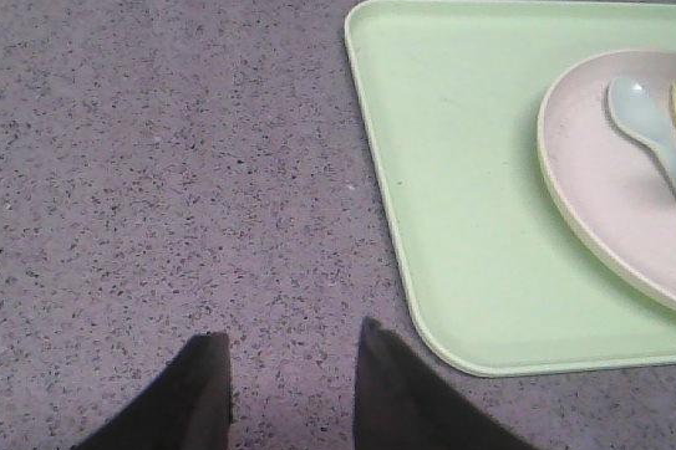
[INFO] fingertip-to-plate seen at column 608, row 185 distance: 306 mm.
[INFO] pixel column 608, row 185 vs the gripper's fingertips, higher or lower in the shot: Higher.
